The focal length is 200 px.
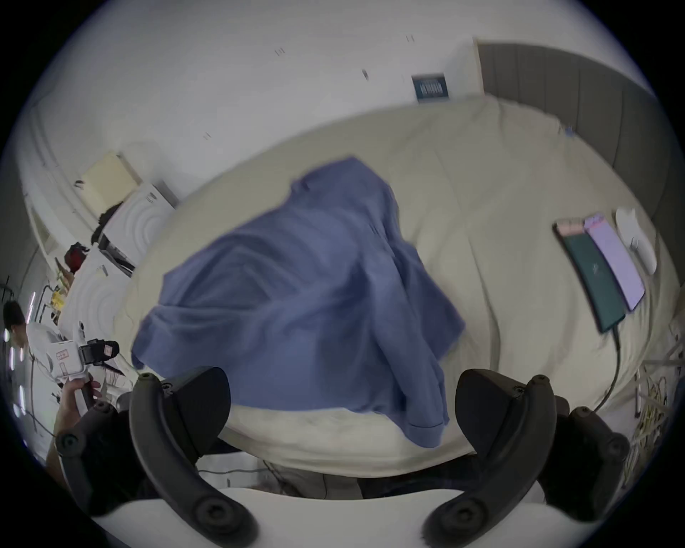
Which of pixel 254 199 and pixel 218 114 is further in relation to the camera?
pixel 218 114

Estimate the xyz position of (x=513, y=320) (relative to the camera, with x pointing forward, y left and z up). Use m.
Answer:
(0.159, -0.178, -0.049)

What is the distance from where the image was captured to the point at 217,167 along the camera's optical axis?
107.8 cm

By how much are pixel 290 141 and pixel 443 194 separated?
2.621 feet

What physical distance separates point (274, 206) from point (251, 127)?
923 millimetres

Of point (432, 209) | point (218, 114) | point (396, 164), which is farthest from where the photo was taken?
point (218, 114)

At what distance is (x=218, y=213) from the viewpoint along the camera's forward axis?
55.1cm

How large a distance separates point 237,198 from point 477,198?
629 millimetres

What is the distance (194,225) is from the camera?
603 millimetres

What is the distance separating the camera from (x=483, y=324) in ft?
0.559

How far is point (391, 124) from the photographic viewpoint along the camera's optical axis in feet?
1.627

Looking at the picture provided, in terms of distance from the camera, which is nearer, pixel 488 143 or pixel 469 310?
pixel 469 310

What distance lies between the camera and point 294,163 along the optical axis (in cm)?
54.3

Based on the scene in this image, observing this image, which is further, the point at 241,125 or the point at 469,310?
the point at 241,125

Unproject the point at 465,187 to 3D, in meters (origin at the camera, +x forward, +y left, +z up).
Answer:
(0.264, -0.195, 0.138)

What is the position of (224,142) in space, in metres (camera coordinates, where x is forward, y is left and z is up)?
(0.939, 0.732, 0.817)

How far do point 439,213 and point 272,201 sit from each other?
0.355 meters

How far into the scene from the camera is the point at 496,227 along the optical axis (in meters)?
0.215

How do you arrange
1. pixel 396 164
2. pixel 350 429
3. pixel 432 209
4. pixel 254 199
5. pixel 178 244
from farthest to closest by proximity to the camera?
pixel 178 244 → pixel 254 199 → pixel 396 164 → pixel 432 209 → pixel 350 429

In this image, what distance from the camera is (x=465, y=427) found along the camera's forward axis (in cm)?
6.2

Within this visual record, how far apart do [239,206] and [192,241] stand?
204 mm

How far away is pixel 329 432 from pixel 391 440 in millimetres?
63

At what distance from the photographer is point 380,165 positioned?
0.367 m
